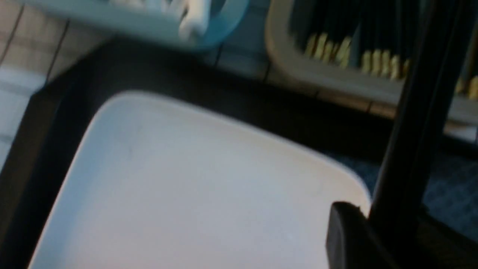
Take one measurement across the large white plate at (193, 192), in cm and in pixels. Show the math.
Real span: about 23.8 cm
Edges: (65, 180), (360, 180)
Apparent span = 360 - 65 = 295 px
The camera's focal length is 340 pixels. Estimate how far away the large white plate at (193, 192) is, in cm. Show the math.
Distance = focal length * real span / apparent span = 340 * 23.8 / 295 = 27.4 cm
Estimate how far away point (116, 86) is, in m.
0.295
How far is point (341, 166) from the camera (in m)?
0.280
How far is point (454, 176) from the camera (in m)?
0.279
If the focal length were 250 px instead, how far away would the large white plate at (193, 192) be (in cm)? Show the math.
Distance = focal length * real span / apparent span = 250 * 23.8 / 295 = 20.2 cm
